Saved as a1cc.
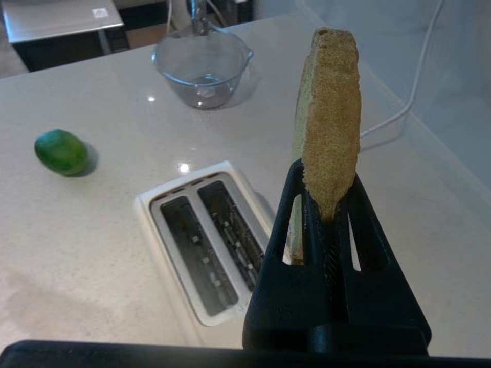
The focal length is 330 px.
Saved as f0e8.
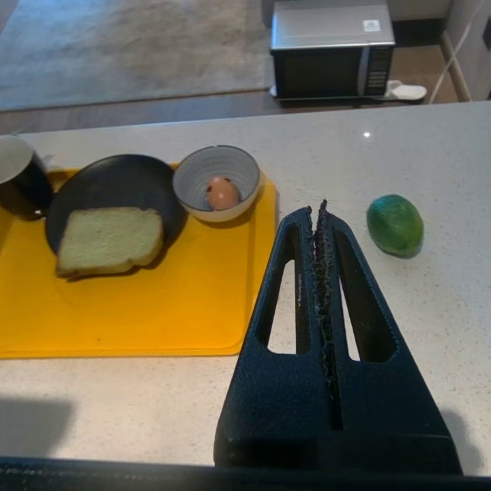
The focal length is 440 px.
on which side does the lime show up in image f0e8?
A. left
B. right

B.

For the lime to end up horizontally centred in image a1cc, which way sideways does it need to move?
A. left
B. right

B.

